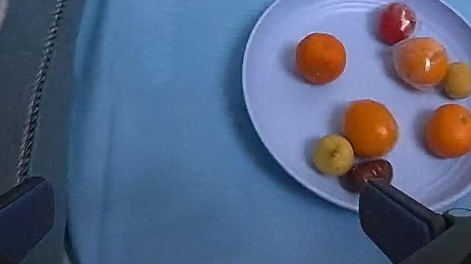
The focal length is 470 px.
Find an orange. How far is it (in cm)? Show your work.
Position in the image: (369, 126)
Edge pixels: (370, 99), (370, 157)
Apparent size = 157 - 99 = 58 px
True size ≈ 3.8 cm
Distance from the camera = focal length × true size / apparent size = 470 × 3.8 / 58 = 30.8 cm
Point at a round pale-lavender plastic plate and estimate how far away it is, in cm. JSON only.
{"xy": [292, 113], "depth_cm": 32.2}
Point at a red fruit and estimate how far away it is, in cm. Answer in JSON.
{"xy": [397, 21], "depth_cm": 34.0}
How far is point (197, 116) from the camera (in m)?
0.329
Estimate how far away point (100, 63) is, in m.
0.349
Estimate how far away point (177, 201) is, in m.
0.295
